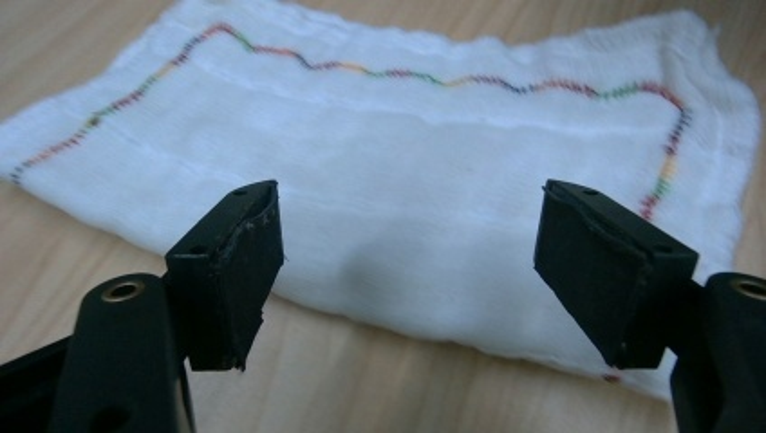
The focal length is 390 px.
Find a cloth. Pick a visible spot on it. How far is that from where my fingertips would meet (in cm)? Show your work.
Where the fingertips would meet: pixel (400, 199), depth ≈ 10.8 cm
Cloth: pixel (411, 130), depth ≈ 16.1 cm
Forward = object depth − fingertip depth = 16.1 − 10.8 = 5.3 cm
Right of the fingertips ≈ 0.7 cm
Down from the fingertips ≈ -3.1 cm
Total distance = √(forward² + right² + down²) = √(5.3² + 0.7² + (-3.1)²) = 6.2 cm
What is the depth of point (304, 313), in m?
0.133
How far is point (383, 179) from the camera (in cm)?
15.0
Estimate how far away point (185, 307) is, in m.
0.071
